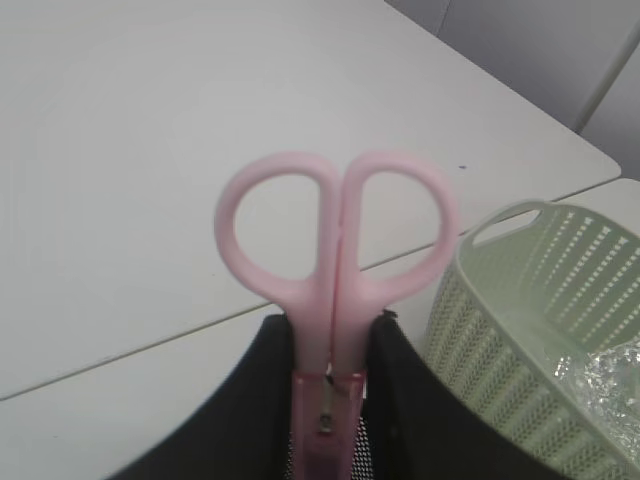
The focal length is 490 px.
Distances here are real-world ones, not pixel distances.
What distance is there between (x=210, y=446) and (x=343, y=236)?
0.156ft

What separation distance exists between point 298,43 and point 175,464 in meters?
0.64

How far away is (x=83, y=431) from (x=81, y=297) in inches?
3.28

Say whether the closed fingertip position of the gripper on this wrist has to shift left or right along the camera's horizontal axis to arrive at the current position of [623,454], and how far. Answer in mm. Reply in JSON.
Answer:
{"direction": "right", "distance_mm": 121}

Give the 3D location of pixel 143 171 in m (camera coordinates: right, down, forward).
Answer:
(-0.139, -0.041, 0.390)

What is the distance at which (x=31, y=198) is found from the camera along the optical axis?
1.127ft

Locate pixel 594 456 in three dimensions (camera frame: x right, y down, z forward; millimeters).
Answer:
(118, 100, 213)

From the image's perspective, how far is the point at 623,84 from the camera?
0.62 m

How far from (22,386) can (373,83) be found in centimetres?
48.9

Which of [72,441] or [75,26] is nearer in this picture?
[72,441]

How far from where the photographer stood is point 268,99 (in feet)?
1.70

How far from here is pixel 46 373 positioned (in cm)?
25.6

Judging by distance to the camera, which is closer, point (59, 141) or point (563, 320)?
point (563, 320)

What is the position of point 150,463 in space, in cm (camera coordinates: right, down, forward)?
(-2.2, 3.1, 6.4)

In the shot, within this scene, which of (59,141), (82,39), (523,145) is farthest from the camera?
(523,145)

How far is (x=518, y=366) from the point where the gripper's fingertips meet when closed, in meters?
0.15

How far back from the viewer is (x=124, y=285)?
307 millimetres

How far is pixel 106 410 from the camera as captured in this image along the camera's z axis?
249 millimetres

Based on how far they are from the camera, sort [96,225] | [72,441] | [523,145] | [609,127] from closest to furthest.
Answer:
[72,441]
[96,225]
[523,145]
[609,127]

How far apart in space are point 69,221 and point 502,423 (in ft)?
0.97

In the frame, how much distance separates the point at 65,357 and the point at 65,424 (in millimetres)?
38

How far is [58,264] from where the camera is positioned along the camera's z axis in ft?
1.01

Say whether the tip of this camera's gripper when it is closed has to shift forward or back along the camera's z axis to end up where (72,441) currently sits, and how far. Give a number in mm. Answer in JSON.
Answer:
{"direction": "forward", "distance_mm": 115}

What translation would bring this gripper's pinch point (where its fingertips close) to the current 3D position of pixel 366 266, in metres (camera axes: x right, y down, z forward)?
(0.033, 0.001, 0.249)

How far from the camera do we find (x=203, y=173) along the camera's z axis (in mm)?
405

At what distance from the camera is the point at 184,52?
55.1 cm
